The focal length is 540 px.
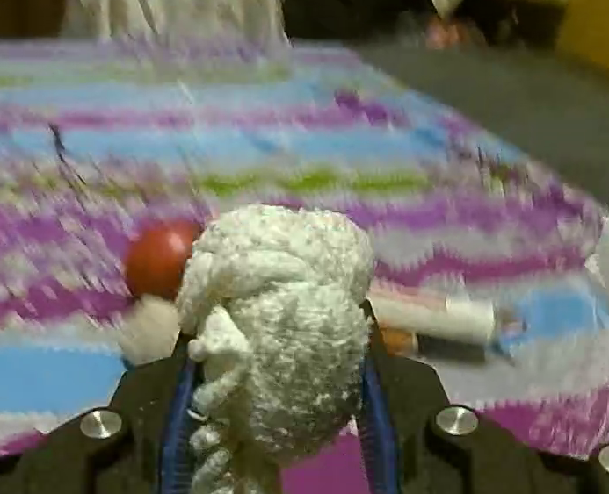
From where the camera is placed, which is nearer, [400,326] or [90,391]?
[90,391]

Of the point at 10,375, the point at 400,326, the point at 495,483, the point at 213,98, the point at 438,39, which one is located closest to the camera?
the point at 495,483

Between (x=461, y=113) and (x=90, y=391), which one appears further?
(x=461, y=113)

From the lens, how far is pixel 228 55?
109.9 centimetres

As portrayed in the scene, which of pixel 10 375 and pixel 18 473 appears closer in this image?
pixel 18 473

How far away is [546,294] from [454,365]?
0.519 ft

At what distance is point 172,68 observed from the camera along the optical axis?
0.97 m

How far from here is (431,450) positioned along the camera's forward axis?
7.5 cm

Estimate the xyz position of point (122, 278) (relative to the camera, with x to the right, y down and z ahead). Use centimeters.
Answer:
(-14.7, 2.7, 42.1)

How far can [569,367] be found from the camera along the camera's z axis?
38.7cm

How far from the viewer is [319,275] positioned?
0.325ft

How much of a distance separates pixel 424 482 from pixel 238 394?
1.37 inches

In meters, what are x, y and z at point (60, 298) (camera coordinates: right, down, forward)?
(-0.187, 0.043, 0.385)

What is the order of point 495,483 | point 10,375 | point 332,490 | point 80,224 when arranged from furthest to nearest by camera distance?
point 80,224
point 10,375
point 332,490
point 495,483

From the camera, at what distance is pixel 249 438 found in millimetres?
92

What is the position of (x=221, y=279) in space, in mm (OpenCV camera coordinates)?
(-15, 6, 95)

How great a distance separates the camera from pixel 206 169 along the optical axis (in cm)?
62.2

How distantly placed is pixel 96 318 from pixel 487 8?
1646mm

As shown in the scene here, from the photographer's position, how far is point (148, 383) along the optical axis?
0.293 ft

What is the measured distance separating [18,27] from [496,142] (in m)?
2.28

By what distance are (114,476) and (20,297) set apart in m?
0.36

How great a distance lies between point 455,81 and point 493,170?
539 mm

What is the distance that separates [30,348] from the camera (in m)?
0.33
